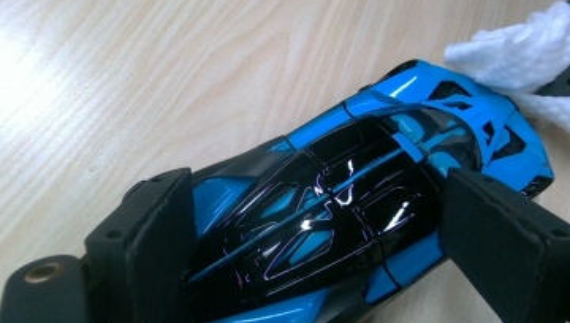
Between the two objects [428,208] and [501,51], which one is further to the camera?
[501,51]

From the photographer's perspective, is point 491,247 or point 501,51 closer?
point 491,247

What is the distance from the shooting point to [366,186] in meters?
0.101

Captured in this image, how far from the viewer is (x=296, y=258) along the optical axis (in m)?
0.087

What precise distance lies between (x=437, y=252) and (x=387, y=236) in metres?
0.014

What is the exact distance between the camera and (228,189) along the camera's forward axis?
3.77 inches

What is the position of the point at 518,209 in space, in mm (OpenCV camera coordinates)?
(46, 10, 67)

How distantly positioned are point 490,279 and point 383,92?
0.079 m

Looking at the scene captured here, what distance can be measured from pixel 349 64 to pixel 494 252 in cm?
12.2

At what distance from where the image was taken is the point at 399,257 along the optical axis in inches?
3.94

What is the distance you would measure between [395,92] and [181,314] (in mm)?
105

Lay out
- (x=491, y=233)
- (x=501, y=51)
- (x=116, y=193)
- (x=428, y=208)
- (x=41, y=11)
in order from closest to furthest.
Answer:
(x=491, y=233) < (x=428, y=208) < (x=501, y=51) < (x=116, y=193) < (x=41, y=11)

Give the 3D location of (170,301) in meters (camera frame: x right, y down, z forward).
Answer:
(-0.025, 0.030, 0.074)

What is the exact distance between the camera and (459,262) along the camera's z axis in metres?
0.083

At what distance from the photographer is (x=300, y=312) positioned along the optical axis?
82 millimetres

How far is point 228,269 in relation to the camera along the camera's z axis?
85 mm

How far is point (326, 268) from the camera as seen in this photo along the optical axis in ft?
0.311

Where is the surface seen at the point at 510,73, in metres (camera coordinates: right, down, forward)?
(0.082, -0.032, 0.125)

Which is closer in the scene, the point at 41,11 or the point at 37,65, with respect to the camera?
the point at 37,65

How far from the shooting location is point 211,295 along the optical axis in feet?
0.272

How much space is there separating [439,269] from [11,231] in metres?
0.162

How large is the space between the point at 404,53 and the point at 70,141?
0.164 meters

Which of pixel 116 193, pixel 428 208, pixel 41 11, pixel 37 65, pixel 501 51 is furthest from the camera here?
pixel 41 11
